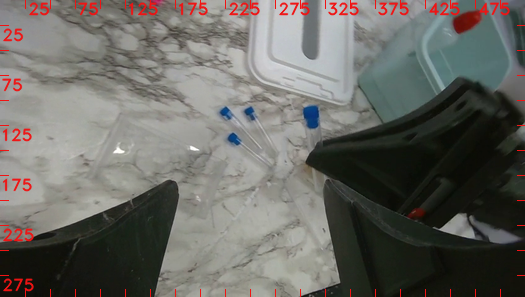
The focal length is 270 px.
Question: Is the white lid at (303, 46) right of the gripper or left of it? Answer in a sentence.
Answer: I'd say right.

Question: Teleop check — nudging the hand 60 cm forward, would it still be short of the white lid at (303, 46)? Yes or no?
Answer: no

